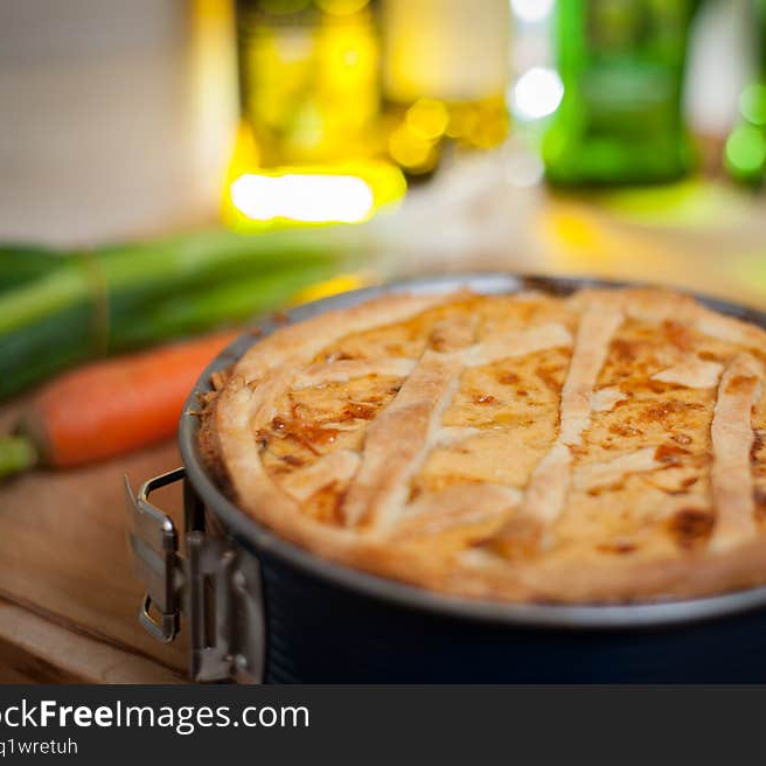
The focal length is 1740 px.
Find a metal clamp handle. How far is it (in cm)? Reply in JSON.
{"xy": [196, 587], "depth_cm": 48.8}
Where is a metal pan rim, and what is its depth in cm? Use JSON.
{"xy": [593, 611], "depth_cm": 43.9}
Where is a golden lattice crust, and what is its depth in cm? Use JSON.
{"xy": [552, 446], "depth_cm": 53.0}
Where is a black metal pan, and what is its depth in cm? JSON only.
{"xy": [508, 642], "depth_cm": 45.0}
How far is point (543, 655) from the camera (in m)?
0.45
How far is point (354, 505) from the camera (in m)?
0.49
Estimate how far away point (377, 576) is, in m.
0.46
